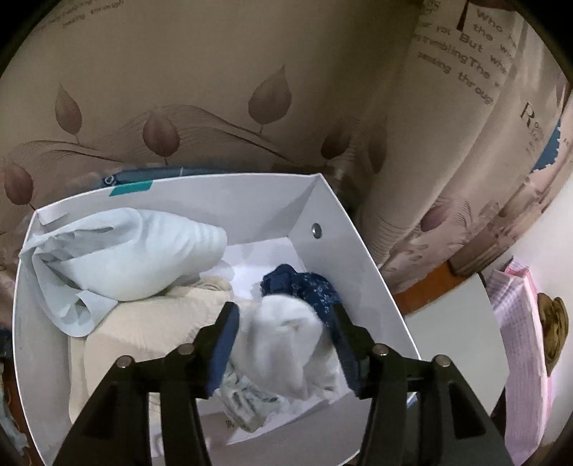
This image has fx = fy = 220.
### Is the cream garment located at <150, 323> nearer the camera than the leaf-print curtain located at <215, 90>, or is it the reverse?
The cream garment.

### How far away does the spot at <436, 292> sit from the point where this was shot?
Around 110.2 centimetres.

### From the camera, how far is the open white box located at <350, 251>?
Around 19.4 centimetres.

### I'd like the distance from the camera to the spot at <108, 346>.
Around 10.8 centimetres.

